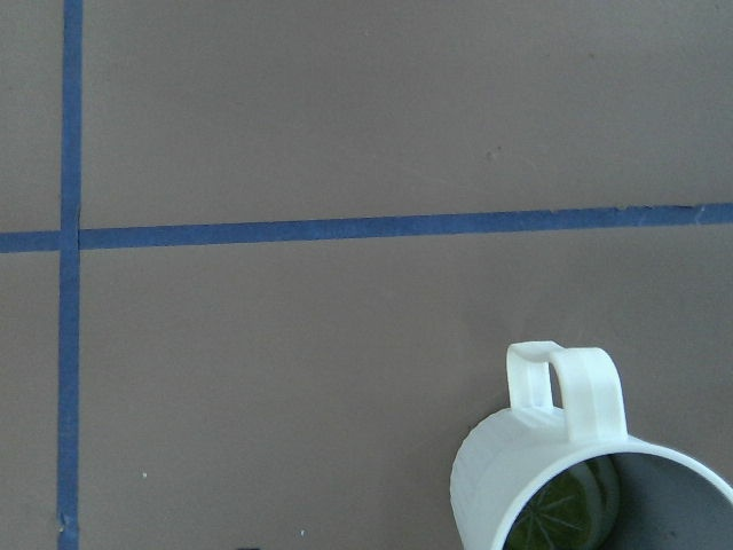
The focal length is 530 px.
camera depth of the spot at pixel <459, 89> (centimeters) = 26.2
the spot at pixel <186, 433> depth (centimeters) = 25.1
camera-to-spot at pixel <654, 233> distance (centimeters) = 25.5
the spot at pixel <434, 300> camera distance (centimeters) = 25.4
Distance (the spot at pixel <557, 65>, the spot at pixel <654, 233>) (centimeters) = 9.4
distance from camera to the spot at pixel <557, 65> (centimeters) = 26.3
the spot at pixel <322, 122> z-depth (centimeters) = 26.2
